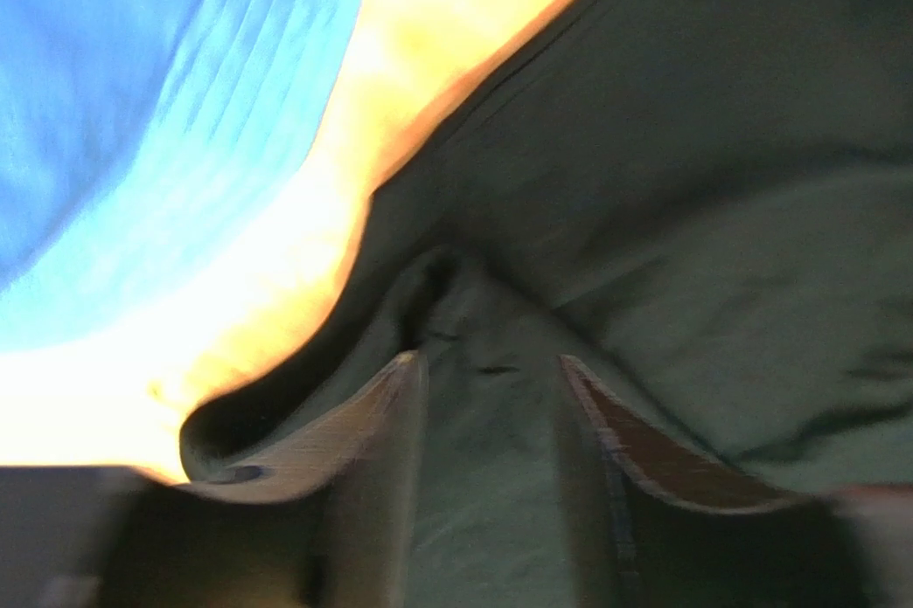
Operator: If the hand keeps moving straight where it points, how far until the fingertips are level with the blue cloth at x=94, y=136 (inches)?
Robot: Still 1.4 inches.
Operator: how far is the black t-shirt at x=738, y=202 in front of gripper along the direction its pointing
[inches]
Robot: 3.9 inches along the approach axis.
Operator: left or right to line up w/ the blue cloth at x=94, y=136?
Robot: Hmm, left.
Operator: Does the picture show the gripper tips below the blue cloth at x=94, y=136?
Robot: Yes.
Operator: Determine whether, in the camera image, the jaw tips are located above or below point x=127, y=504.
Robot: The jaw tips appear above point x=127, y=504 in the camera image.
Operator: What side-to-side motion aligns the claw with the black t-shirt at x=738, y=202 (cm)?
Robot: From here, 10.2 centimetres to the right.
